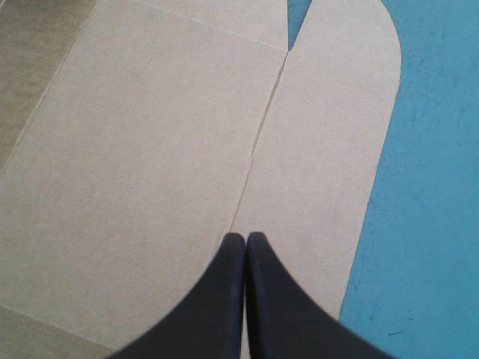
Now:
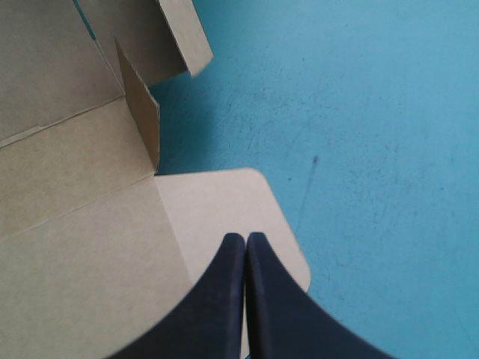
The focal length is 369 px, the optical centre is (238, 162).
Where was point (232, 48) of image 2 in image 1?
out of view
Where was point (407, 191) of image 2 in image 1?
[455, 84]
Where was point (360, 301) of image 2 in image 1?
[392, 207]
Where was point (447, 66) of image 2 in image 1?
out of view
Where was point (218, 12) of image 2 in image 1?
out of view
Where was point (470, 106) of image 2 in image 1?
out of view
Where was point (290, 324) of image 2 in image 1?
on the gripper
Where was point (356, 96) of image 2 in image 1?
out of view
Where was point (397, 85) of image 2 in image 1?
out of view
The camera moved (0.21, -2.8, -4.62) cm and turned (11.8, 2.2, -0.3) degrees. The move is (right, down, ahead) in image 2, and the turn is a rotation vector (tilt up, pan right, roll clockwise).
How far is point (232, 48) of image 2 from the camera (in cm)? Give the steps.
Match in image 1: out of view, so can't triangulate
Depth ≈ 47.7 cm
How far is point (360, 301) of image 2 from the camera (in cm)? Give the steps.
Match in image 1: (392, 207)
Lens distortion: small
Corrected for the turn = (392, 207) rotated by (-11.8, -2.2, 0.3) degrees = (382, 287)
Parallax in x = 382 − 360 = 22 px
Pixels from centre = 382 − 238 = 144 px
Depth = (focal length × move right − pixels from centre × move ahead) / parallax = (369 × 0.21 − 144 × (-4.62)) / 22 = (77.49 − (-665.28)) / 22 = 742.77 / 22 = 33.8 cm
